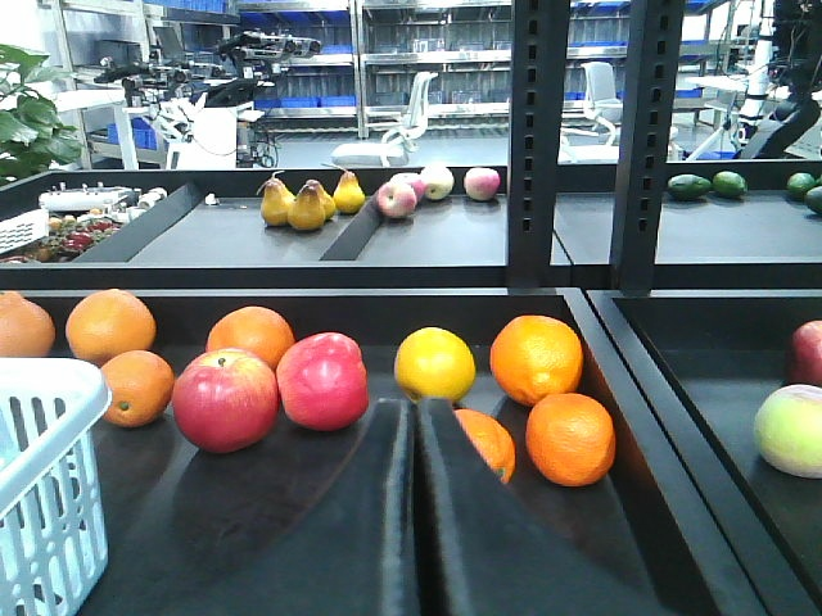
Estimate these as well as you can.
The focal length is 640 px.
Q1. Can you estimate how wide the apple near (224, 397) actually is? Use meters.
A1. 0.090

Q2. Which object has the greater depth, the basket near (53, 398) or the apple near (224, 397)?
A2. apple

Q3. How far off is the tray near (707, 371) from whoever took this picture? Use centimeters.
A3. 72.0

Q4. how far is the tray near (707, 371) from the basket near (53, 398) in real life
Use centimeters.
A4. 64.1

